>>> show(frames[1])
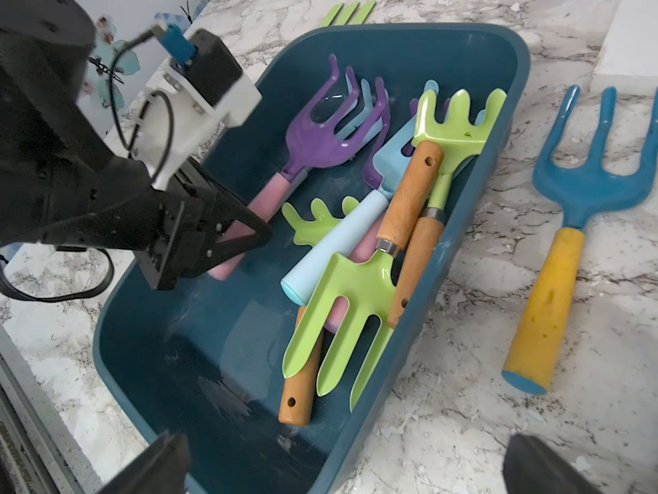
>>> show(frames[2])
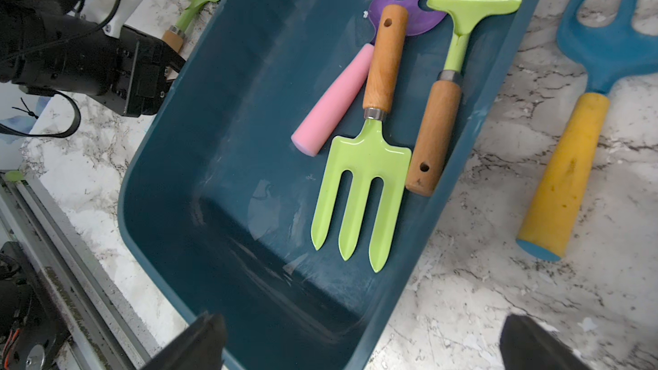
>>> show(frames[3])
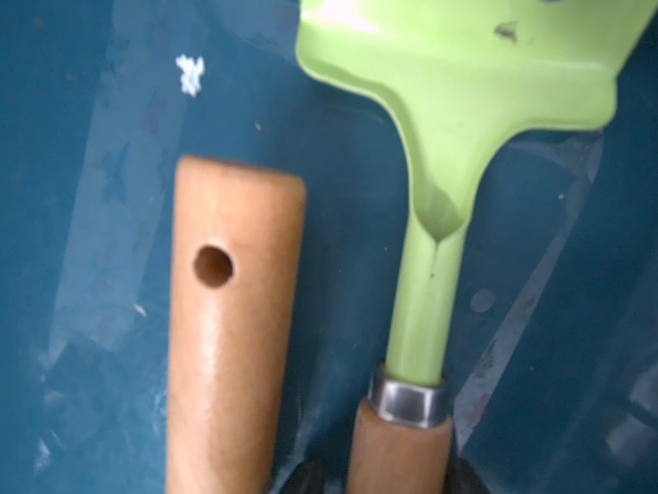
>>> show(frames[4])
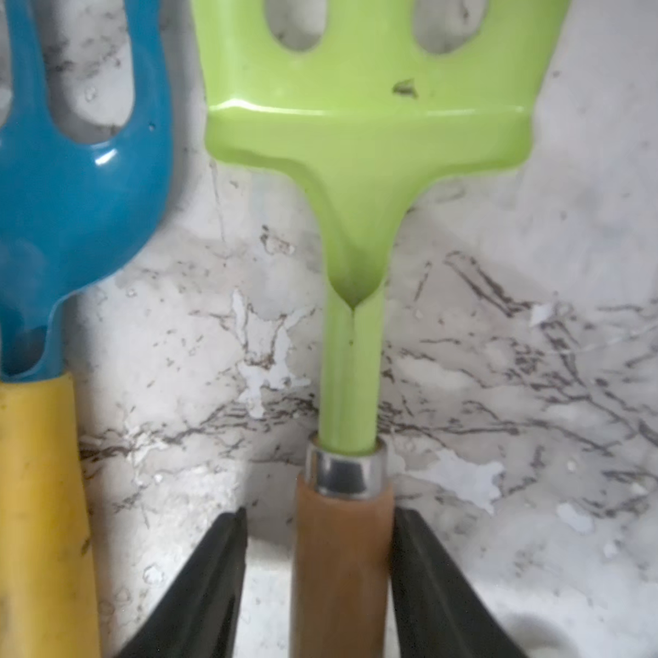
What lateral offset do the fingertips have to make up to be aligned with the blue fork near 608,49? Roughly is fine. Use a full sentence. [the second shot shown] The off-center distance of the blue fork near 608,49 from the gripper centerline is 17 cm to the right.
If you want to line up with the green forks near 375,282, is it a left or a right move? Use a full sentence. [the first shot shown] To line up with the green forks near 375,282, the gripper must shift right.
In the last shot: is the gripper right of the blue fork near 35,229 yep
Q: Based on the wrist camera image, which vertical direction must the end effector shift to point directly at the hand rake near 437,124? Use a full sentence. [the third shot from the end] To point right at the hand rake near 437,124, the image-frame shift for the gripper is up.
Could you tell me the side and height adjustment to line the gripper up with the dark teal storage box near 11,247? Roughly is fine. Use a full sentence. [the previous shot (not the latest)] To aim the arm at the dark teal storage box near 11,247, jog it 9 cm to the left and 6 cm up.
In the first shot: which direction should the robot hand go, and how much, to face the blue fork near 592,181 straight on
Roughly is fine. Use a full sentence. The gripper is lined up with the blue fork near 592,181 once it moves 17 cm to the right and 2 cm up.
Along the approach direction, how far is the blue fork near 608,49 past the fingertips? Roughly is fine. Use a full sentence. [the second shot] The approach-axis offset between the TCP and the blue fork near 608,49 is 15 cm.
